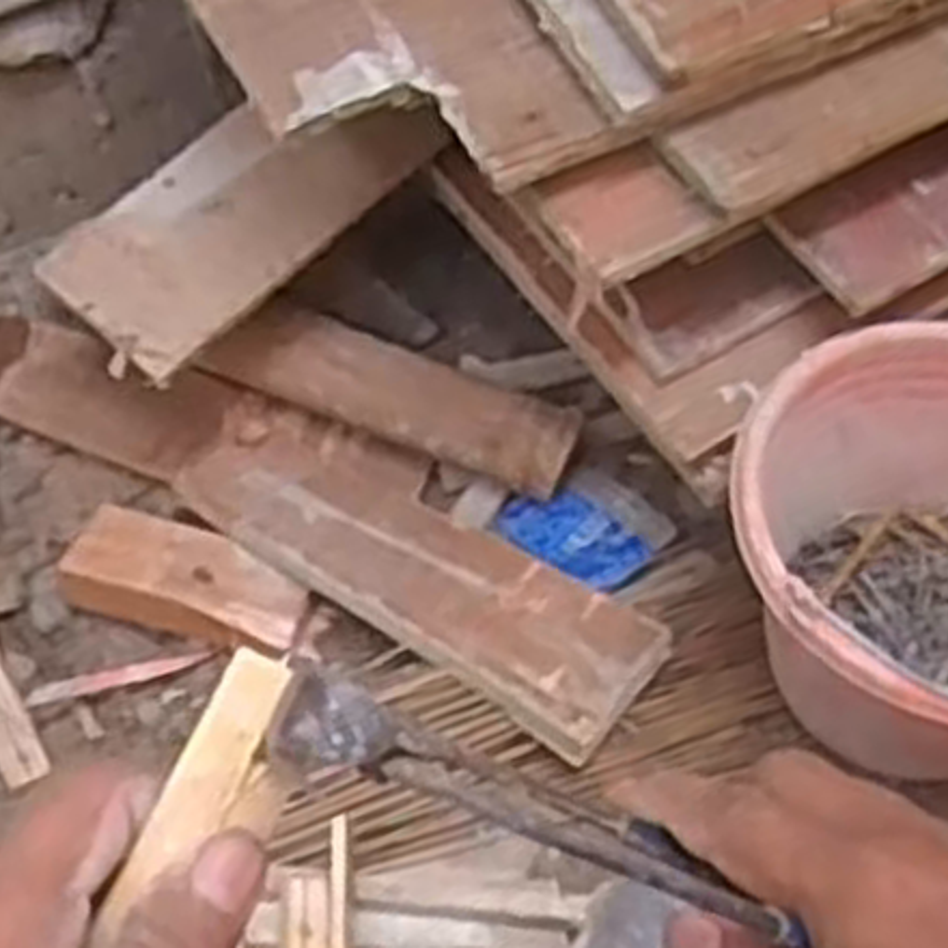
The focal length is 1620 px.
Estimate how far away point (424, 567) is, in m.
0.950
